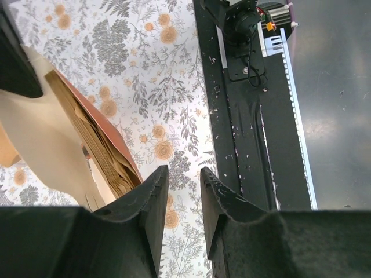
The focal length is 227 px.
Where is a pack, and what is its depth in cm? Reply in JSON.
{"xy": [87, 145], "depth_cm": 19.9}
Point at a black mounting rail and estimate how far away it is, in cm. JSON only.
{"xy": [249, 115], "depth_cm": 44.9}
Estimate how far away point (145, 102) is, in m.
0.513
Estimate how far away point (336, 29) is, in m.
0.419
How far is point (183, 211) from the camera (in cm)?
47.2
